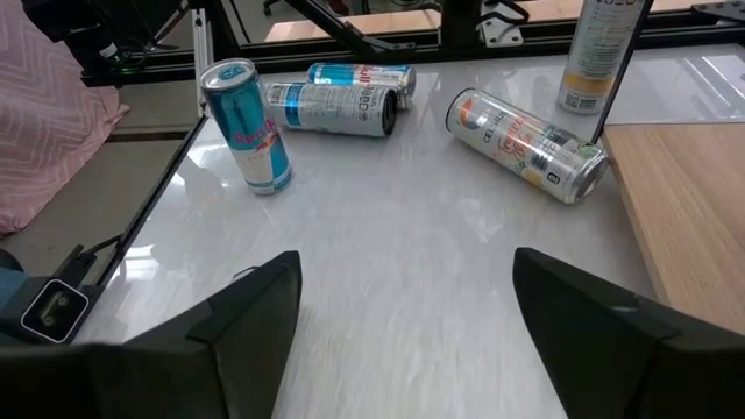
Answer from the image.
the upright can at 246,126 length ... 14.1 centimeters
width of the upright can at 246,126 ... 5.0 centimeters
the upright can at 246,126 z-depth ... 35.2 centimeters
